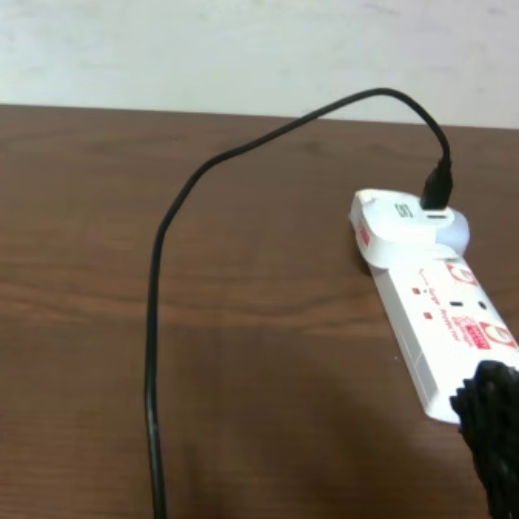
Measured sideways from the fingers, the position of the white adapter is 14.1 cm to the right.
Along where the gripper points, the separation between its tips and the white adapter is 16.8 cm.
